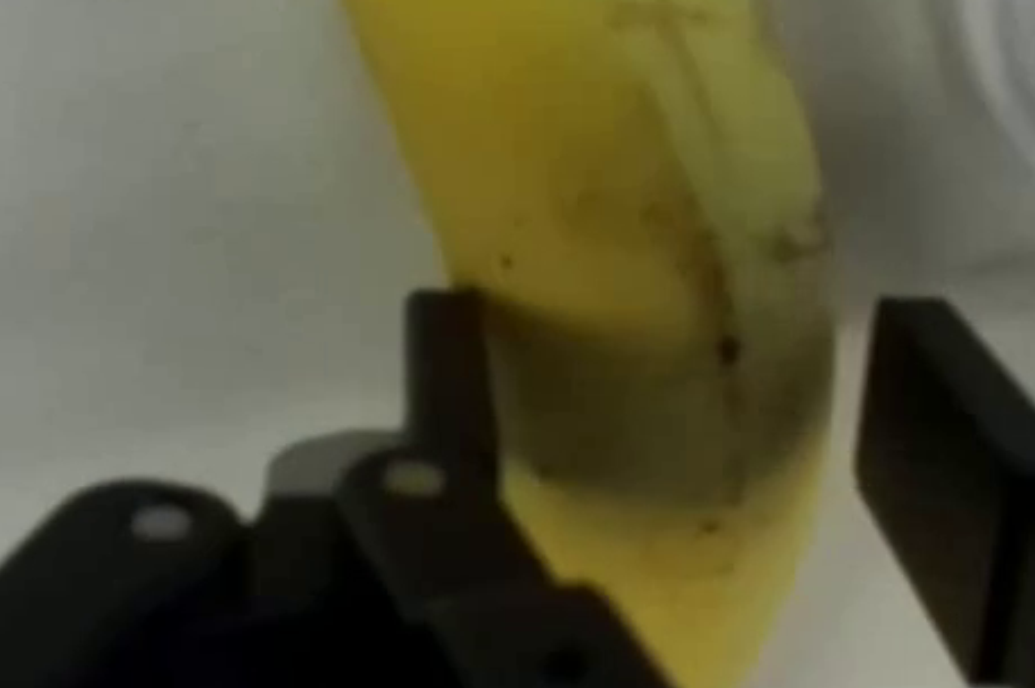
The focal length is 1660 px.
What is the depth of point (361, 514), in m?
0.122
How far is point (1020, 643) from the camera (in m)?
0.134
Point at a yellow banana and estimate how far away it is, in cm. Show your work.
Position in the image: (576, 48)
Opposite edges: (428, 218), (797, 99)
Size in the image = sqrt((797 - 428)^2 + (218 - 99)^2) = 388 px
True size ≈ 3.7 cm
Depth = focal length * true size / size in the image = 1660 * 3.7 / 388 = 15.8 cm
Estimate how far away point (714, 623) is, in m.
0.178
